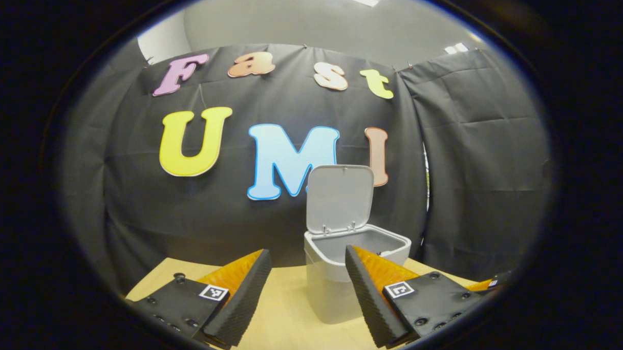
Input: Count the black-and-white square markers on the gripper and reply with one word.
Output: Two
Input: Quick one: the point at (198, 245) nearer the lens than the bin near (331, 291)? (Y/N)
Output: N
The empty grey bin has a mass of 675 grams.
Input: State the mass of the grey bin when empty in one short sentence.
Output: The empty grey bin has a mass of 675 grams.
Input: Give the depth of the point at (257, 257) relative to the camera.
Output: 117 millimetres
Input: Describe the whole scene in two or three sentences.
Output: A fisheye view shows a light grey bin with its lid open, standing on a pale wooden table between two black and orange gripper fingers. Behind it hangs a dark curtain decorated with colourful letters that spell "Fast UMI".
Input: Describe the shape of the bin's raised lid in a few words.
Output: Roughly rectangular with rounded corners
